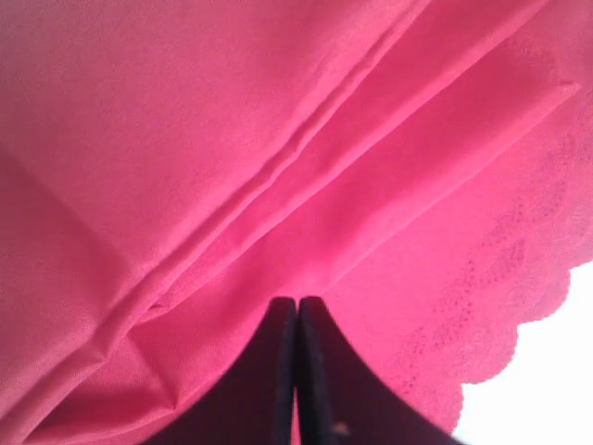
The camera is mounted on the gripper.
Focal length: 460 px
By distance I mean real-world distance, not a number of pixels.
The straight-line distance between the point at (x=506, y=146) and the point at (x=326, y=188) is 0.088 m.
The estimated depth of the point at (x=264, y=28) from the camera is 0.217 m.
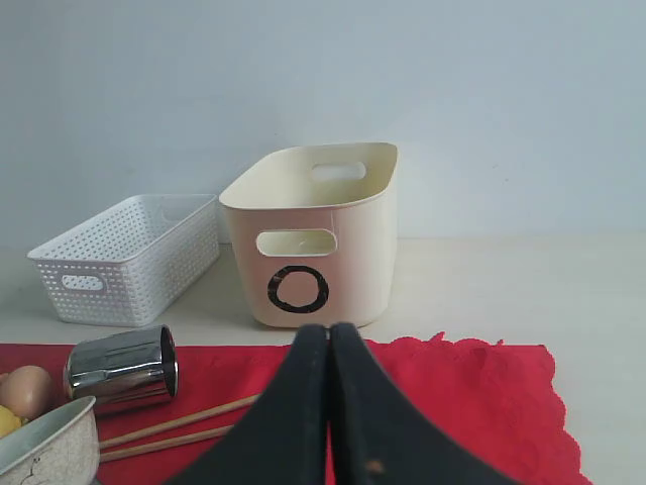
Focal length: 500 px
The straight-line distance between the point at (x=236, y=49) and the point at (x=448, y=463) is 0.658 m.
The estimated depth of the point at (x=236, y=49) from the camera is 0.656 m.
